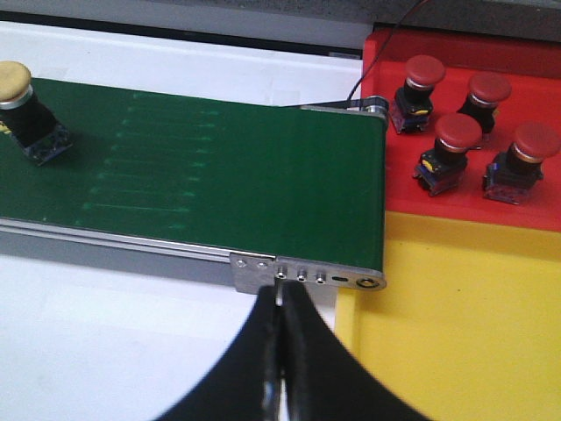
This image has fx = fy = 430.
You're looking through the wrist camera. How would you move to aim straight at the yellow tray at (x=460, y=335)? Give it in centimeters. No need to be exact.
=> Right 14 cm, down 15 cm
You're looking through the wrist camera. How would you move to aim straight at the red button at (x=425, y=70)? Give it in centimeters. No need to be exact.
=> Right 13 cm, up 4 cm
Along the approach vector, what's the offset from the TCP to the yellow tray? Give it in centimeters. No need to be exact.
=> 19 cm
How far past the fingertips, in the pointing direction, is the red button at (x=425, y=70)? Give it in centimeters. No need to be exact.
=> 32 cm
